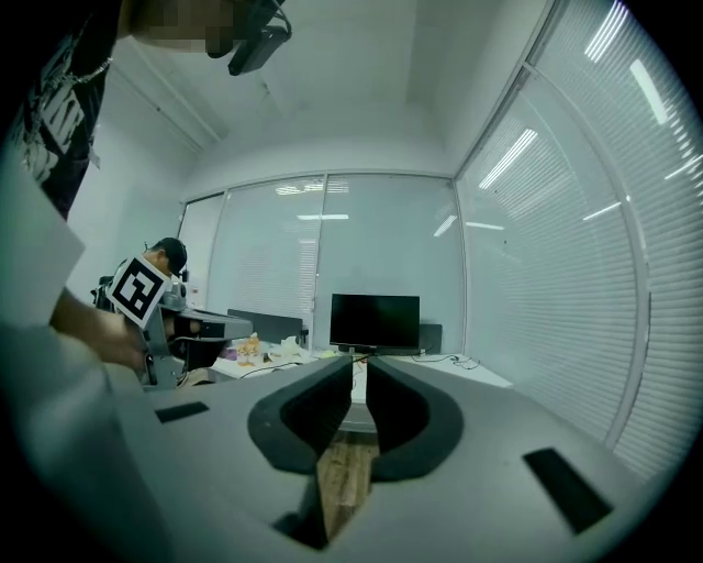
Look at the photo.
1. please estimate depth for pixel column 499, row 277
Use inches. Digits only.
33.8
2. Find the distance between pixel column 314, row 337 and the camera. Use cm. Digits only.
132.5
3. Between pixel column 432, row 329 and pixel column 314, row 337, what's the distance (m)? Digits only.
0.956
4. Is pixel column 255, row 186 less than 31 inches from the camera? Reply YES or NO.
NO
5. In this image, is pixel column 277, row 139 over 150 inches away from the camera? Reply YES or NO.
NO
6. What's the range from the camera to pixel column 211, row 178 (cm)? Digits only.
172.9
